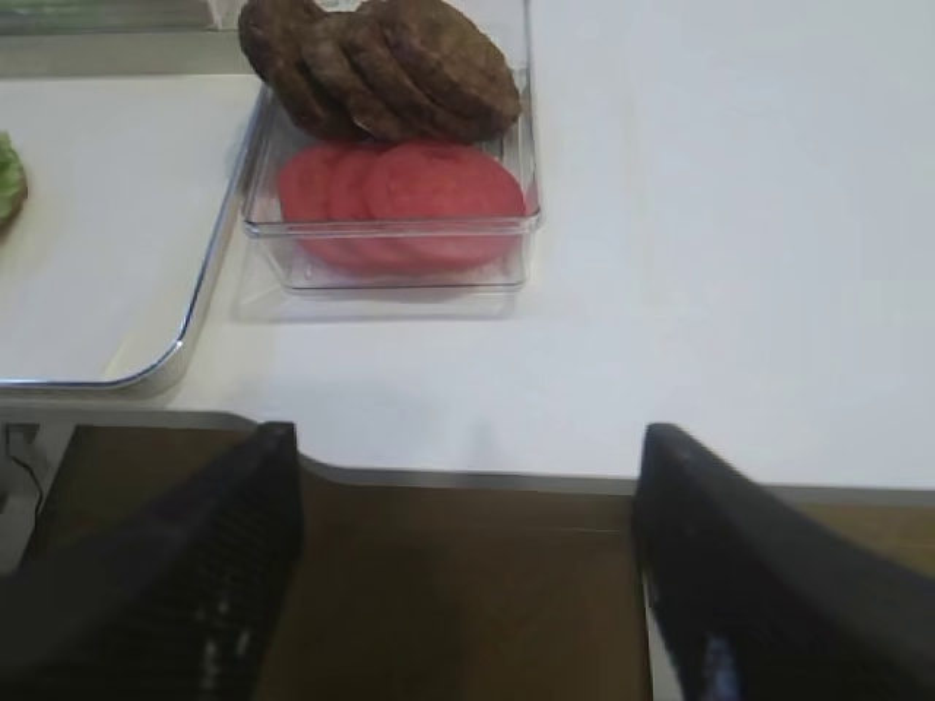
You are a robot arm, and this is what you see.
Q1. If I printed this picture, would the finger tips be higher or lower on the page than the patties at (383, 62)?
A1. lower

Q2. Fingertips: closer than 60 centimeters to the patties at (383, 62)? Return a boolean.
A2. true

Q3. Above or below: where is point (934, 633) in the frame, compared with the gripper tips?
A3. below

